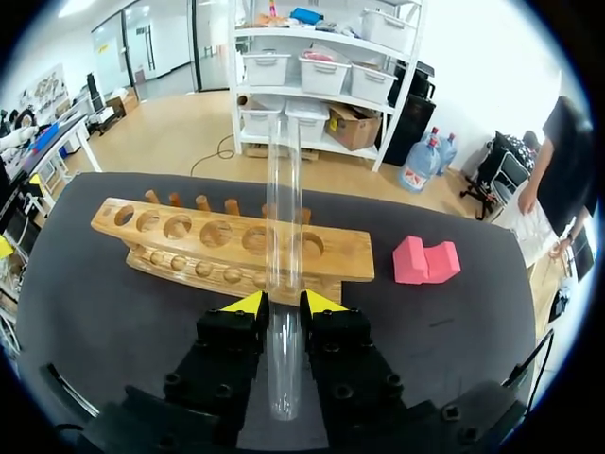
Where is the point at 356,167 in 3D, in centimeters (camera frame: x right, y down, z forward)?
(54.6, -42.6, 153.4)

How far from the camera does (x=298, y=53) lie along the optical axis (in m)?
1.190

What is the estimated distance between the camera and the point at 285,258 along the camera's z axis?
102 mm

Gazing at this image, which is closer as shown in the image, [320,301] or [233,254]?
[320,301]

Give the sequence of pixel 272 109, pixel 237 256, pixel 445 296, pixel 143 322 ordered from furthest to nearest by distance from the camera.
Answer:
pixel 272 109 → pixel 445 296 → pixel 143 322 → pixel 237 256

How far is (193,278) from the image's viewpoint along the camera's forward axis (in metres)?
0.174

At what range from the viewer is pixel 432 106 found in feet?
3.547

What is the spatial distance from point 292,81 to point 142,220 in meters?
1.370

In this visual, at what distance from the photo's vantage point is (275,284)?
0.323 ft

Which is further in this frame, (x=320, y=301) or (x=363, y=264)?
(x=363, y=264)

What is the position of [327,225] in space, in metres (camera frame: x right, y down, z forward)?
(0.046, 0.007, 0.241)

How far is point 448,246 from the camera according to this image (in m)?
0.187

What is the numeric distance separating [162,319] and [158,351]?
1.42 inches

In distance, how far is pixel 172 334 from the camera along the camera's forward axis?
147 mm

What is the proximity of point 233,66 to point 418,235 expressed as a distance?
1313 millimetres

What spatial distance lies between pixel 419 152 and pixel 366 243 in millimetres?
1518

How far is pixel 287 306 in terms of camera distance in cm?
9.8

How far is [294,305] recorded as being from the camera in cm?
9.8

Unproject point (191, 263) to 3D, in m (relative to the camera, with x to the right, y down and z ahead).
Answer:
(-0.099, 0.044, 0.180)

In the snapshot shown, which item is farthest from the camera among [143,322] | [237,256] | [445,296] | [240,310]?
[445,296]

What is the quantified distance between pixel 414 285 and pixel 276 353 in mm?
192

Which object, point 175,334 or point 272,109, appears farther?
point 272,109

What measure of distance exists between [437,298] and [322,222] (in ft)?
0.600
